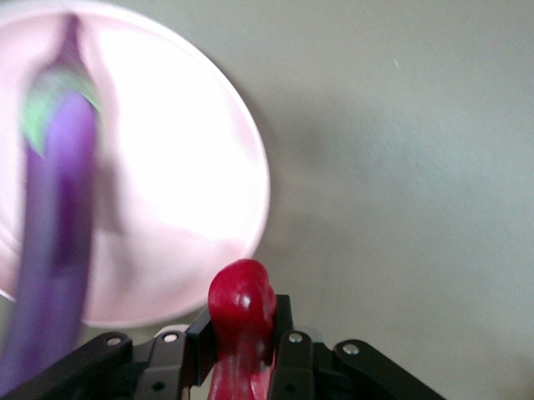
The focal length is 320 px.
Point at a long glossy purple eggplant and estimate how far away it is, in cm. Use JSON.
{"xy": [60, 116], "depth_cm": 16.2}
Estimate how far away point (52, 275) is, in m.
0.180
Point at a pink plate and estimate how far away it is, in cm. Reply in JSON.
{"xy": [182, 196], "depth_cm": 22.2}
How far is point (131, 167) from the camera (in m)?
0.211
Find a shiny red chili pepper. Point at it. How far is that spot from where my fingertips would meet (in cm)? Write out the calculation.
Where the fingertips would meet: at (249, 325), depth ≈ 16.4 cm
Shiny red chili pepper: at (242, 299), depth ≈ 11.9 cm
Ahead = object depth - fingertip depth = 11.9 - 16.4 = -4.5 cm
Right of the fingertips ≈ 0.0 cm
Down from the fingertips ≈ -2.7 cm
Total distance = √(ahead² + right² + down²) = √((-4.5)² + 0.0² + (-2.7)²) = 5.2 cm
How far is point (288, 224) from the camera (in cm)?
24.6
